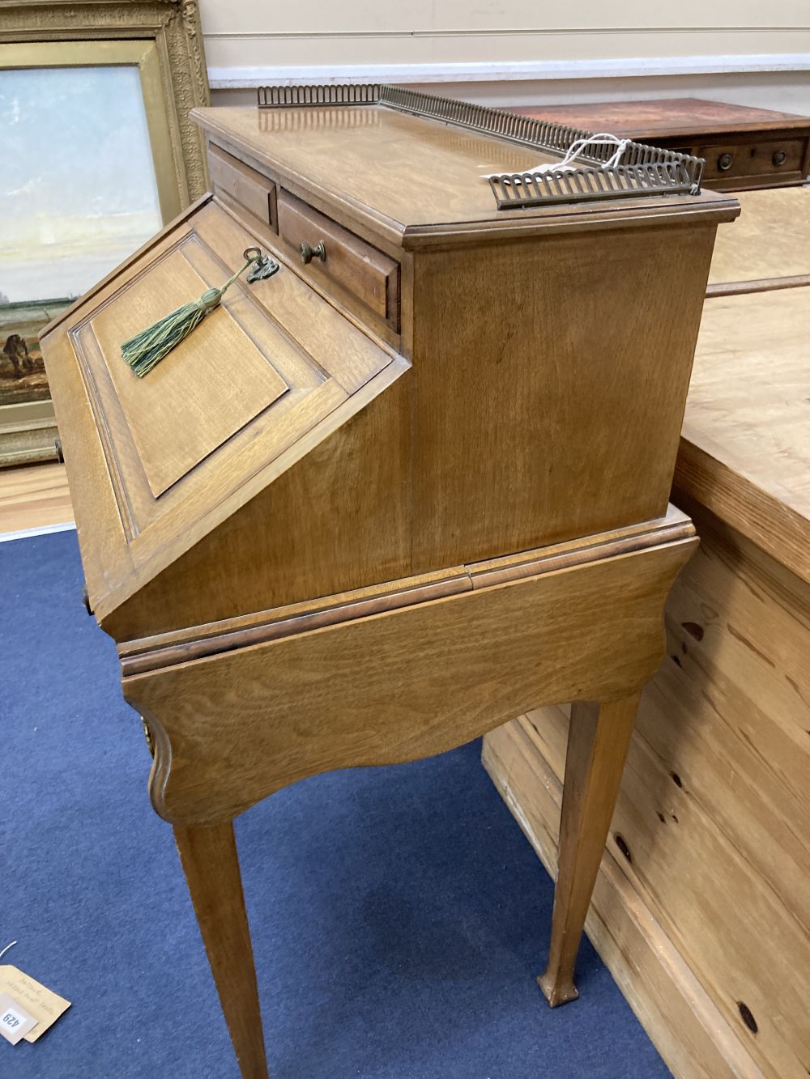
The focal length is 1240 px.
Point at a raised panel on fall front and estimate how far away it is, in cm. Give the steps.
Position in the image: (181, 375)
Edges: (141, 276), (210, 451)
Size in pixels = √((210 - 141)² + (451 - 276)²) = 188 px
Physical size ≈ 19.1 cm
Distance from the camera = focal length · physical size / size in pixels = 1240 · 19.1 / 188 = 126.0 cm
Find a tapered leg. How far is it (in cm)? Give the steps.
Position in the image: (583, 828)
Edges: (553, 1007), (609, 703)
Size in pixels = √((609 - 553)² + (1007 - 703)²) = 309 px
Physical size ≈ 35.2 cm
Distance from the camera = focal length · physical size / size in pixels = 1240 · 35.2 / 309 = 141.3 cm
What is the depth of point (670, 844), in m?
1.470
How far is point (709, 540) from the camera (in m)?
1.314
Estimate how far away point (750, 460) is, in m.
1.209
